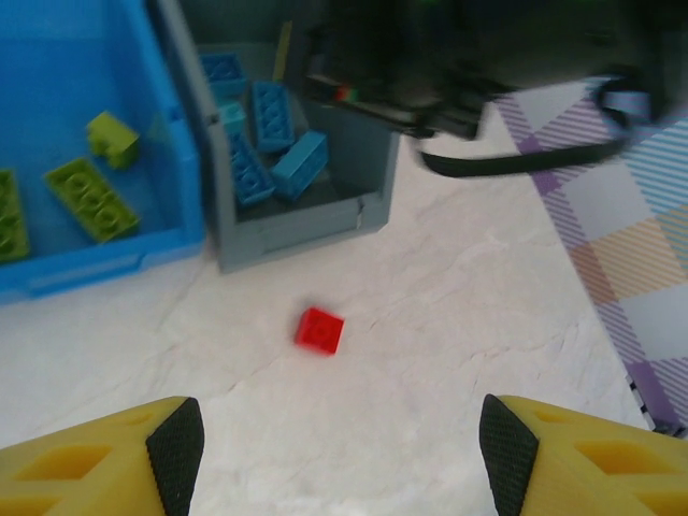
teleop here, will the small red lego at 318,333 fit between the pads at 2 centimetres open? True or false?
False

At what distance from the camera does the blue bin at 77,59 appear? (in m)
0.355

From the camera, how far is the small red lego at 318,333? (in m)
0.347

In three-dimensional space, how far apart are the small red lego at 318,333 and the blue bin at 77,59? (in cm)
30.9

